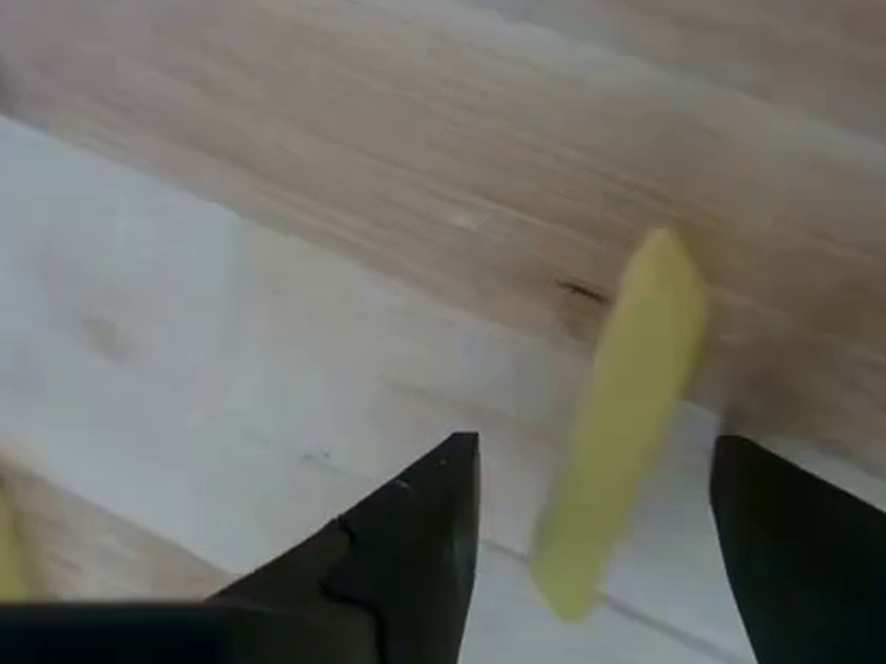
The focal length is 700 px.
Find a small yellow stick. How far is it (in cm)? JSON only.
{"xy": [621, 419], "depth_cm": 11.3}
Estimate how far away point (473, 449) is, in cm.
9.9
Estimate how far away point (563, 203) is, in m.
0.102
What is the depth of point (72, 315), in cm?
14.4
